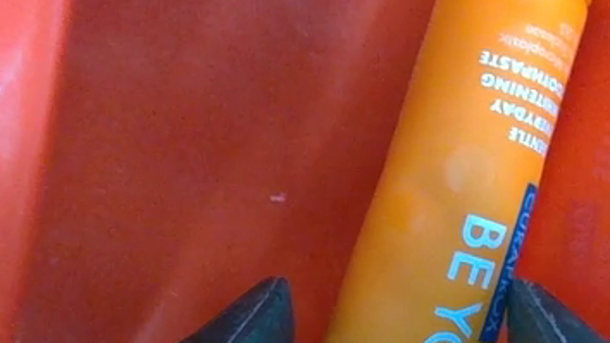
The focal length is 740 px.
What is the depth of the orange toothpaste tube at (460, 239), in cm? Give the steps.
True size ≈ 2.9 cm
Edge pixels: (368, 217), (517, 254)
Size in the image = √((517 - 368)² + (254 - 217)²) = 154 px
Distance = focal length × true size / size in the image = 740 × 2.9 / 154 = 13.9 cm
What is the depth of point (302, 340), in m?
0.17
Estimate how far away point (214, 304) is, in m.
0.16
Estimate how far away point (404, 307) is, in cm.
13.6
